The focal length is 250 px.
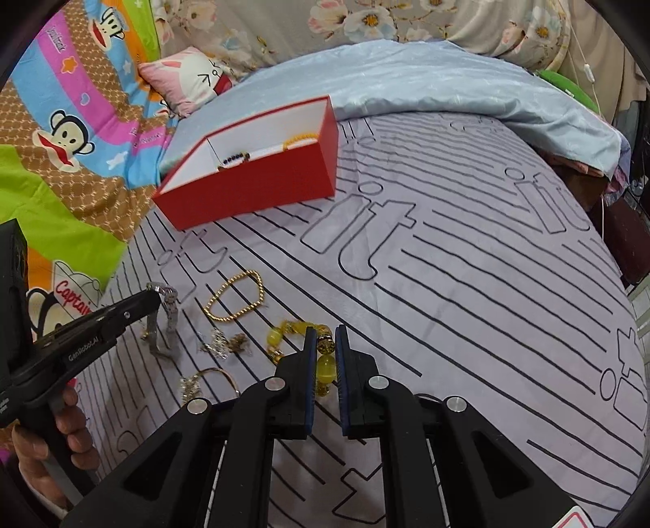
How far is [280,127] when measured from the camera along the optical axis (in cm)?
35.3

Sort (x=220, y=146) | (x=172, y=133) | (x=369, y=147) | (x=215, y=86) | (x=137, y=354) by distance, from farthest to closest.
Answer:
1. (x=215, y=86)
2. (x=172, y=133)
3. (x=220, y=146)
4. (x=369, y=147)
5. (x=137, y=354)

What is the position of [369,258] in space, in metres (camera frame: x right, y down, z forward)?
(0.035, -0.012, 0.202)

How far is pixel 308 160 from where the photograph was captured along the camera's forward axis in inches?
8.65

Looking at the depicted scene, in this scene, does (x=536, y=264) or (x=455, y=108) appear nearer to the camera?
(x=536, y=264)

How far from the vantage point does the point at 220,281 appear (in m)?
0.230

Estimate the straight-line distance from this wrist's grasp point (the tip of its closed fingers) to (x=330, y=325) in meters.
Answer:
0.049

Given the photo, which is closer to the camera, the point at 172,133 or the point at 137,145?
the point at 137,145

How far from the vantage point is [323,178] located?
0.777 ft

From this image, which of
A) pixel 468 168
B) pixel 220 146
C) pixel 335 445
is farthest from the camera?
pixel 220 146

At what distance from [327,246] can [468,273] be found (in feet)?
0.393

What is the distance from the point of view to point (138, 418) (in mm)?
162

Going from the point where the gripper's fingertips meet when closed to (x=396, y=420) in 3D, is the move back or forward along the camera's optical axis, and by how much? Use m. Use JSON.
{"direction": "back", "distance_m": 0.073}

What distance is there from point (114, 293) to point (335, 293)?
327mm

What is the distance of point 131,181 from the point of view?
425 millimetres

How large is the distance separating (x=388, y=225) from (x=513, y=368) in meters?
0.155

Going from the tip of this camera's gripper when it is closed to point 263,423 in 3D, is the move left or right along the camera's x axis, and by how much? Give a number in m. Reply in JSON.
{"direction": "left", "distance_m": 0.017}

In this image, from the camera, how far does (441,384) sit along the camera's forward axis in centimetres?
13.5

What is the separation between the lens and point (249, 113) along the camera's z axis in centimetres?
44.5

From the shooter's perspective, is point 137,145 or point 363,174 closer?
point 363,174

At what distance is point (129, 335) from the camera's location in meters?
0.222

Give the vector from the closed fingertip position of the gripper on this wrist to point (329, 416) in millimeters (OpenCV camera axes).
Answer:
(1, 54, 12)

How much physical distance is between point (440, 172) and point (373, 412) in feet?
0.847

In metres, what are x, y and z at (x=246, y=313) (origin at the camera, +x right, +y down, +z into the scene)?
(-0.067, 0.034, 0.202)

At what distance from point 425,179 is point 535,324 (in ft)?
0.590

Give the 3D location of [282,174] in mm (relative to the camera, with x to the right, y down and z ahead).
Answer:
(-43, -98, 233)

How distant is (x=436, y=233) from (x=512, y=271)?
0.242 feet
